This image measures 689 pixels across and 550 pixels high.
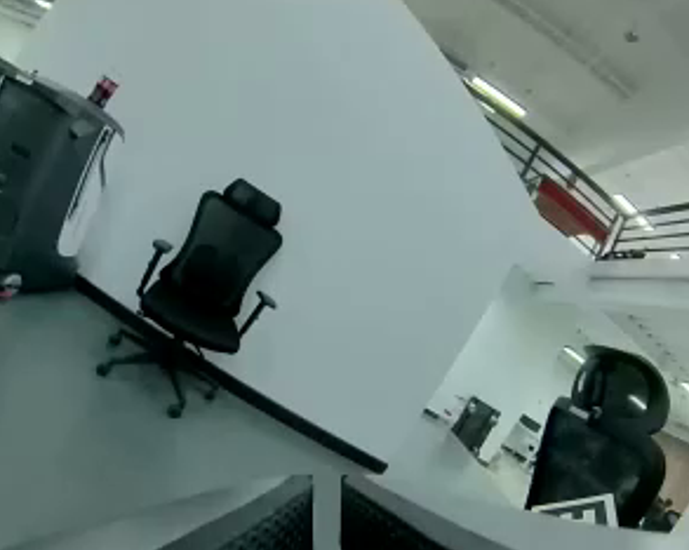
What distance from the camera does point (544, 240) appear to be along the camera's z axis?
3.982 m

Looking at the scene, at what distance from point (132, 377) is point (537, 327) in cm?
567.3

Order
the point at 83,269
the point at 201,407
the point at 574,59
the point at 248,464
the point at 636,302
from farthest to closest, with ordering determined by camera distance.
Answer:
the point at 574,59, the point at 636,302, the point at 83,269, the point at 201,407, the point at 248,464

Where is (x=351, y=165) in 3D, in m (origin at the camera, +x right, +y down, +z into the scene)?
(0.046, -0.663, 2.119)

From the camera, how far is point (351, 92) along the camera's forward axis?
6.889 feet

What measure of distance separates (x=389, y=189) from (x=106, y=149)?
165.0 cm

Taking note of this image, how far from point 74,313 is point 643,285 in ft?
15.514

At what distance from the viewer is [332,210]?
6.946ft

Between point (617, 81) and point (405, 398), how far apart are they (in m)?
6.339

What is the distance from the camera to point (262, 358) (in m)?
2.095

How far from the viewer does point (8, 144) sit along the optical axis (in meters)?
1.229

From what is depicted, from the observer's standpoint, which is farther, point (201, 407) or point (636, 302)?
point (636, 302)

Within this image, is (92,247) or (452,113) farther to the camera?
(452,113)

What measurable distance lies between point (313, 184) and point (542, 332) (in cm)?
495.8

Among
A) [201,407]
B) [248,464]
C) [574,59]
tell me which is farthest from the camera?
[574,59]

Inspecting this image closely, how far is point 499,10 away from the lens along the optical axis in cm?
494.0

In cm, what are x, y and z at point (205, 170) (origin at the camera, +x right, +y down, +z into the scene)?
(-82.3, -64.0, 201.2)

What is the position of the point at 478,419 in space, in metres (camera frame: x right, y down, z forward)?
(2.091, 2.198, 5.062)

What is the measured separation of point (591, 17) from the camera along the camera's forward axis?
4.149 metres

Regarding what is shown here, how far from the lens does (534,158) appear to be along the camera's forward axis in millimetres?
4045

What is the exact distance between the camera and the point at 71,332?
153.9cm

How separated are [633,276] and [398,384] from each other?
2.934 m

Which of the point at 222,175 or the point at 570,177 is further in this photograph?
the point at 570,177
